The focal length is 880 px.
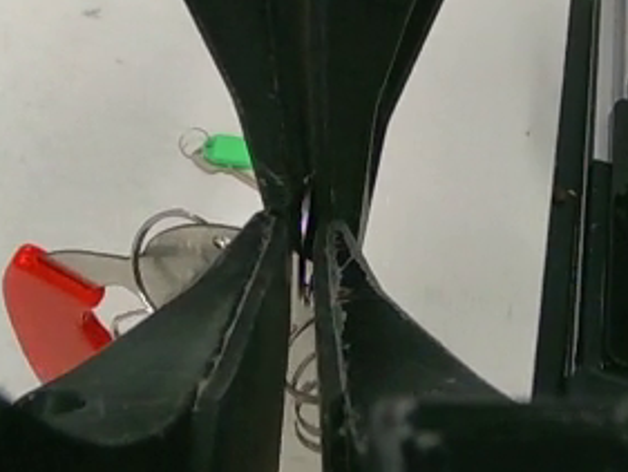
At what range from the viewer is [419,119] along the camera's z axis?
21.58 inches

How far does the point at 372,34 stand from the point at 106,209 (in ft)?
1.261

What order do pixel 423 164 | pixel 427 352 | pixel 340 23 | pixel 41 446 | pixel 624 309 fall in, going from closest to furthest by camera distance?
pixel 41 446 → pixel 427 352 → pixel 340 23 → pixel 624 309 → pixel 423 164

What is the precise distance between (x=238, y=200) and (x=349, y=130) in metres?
0.367

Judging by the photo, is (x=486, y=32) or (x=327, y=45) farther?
(x=486, y=32)

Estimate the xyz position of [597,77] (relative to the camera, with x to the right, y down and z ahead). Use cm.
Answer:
(19.4, -10.8, 58.9)

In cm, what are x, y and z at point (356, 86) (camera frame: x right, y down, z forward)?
(0.6, -2.2, 12.9)

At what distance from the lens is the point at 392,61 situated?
12.6cm

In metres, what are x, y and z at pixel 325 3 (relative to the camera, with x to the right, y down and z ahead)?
(0.002, -0.032, 0.118)

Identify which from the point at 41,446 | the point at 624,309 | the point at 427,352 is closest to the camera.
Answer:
the point at 41,446

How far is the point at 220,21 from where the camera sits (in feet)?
0.411

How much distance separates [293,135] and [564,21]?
1.745 feet

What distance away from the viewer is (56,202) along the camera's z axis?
486 millimetres

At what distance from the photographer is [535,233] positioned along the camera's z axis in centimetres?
50.3

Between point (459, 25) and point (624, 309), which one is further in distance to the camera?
point (459, 25)

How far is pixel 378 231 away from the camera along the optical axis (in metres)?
0.494

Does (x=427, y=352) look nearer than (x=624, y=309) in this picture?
Yes

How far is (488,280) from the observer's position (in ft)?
1.578

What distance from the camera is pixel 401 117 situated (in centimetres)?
54.6

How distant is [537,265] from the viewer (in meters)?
0.490

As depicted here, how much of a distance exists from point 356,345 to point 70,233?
0.406 meters

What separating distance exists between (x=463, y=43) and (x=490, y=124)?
76 millimetres

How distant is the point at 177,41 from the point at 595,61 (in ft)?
0.945
